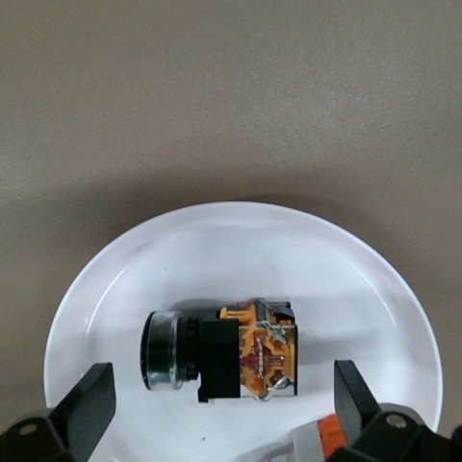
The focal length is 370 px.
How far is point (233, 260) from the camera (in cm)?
17.4
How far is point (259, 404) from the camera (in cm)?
19.1
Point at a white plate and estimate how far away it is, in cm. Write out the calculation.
Location: (225, 250)
Edge pixels: (49, 335), (429, 327)
Apparent size = √((429 − 49)² + (335 − 327)²) = 380 px
True size ≈ 17.4 cm
Depth = focal length × true size / apparent size = 370 × 17.4 / 380 = 16.9 cm
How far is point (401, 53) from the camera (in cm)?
15.9
